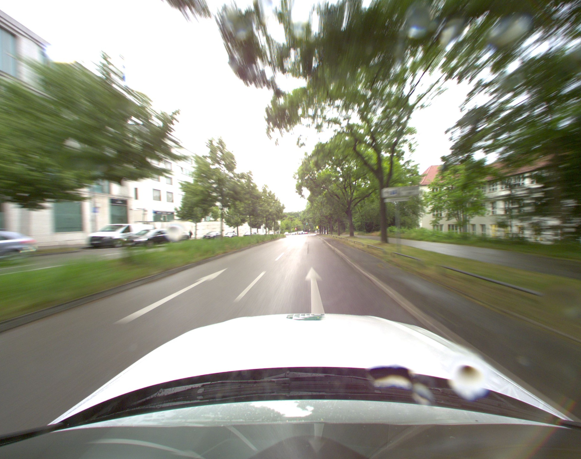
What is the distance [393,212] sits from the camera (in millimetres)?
30218

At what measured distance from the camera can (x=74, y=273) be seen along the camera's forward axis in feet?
20.3

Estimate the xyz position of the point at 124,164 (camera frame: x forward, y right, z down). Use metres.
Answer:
(7.65, -5.26, -2.03)

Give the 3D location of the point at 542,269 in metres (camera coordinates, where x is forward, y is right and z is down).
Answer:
(5.79, 6.65, 1.04)

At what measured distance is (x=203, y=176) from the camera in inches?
605

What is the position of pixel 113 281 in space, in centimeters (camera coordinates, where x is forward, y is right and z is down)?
(637, -462, 134)

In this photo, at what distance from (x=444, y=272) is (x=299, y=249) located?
10389 millimetres

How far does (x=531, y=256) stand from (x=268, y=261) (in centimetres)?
983

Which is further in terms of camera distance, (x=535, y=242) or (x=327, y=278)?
(x=535, y=242)

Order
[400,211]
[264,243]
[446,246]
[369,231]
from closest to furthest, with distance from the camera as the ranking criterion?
[446,246]
[264,243]
[400,211]
[369,231]

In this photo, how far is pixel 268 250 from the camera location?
620 inches

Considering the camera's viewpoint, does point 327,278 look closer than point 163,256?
Yes

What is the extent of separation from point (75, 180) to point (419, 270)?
1940 cm

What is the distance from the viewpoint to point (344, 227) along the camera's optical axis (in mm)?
65016

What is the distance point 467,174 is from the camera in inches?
510

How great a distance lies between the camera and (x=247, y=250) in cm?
1672

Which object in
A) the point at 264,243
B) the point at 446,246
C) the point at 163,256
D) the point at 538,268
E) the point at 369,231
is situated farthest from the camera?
the point at 369,231

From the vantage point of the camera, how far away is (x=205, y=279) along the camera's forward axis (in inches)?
286

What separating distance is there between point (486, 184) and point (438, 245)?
454 cm

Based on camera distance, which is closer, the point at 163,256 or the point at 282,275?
the point at 282,275

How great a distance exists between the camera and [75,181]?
15.7 metres

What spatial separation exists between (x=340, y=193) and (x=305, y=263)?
1960 cm

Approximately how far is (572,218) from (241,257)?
15746mm
